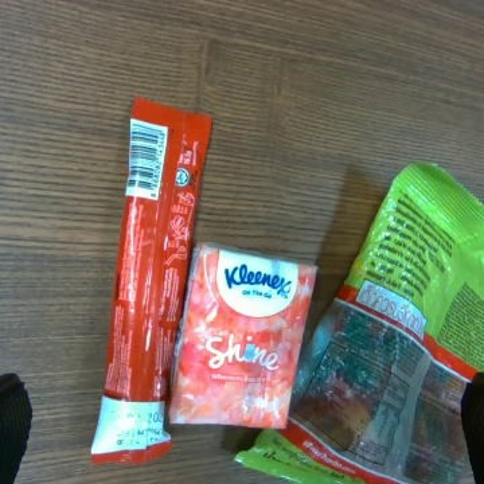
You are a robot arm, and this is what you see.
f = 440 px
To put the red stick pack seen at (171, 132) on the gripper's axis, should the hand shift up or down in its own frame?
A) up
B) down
A
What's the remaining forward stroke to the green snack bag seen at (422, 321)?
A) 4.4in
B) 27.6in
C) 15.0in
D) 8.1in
A
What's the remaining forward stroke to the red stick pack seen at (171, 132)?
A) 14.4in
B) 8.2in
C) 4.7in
C
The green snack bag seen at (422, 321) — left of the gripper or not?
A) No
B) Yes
A
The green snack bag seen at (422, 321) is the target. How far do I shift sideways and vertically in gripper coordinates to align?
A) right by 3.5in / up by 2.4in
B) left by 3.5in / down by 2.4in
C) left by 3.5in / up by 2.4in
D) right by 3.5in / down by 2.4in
D
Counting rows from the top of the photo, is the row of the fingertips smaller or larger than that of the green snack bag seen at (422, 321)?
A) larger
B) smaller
A
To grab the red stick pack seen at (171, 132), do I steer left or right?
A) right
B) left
B
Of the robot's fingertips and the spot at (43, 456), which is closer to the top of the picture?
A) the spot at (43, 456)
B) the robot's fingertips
B
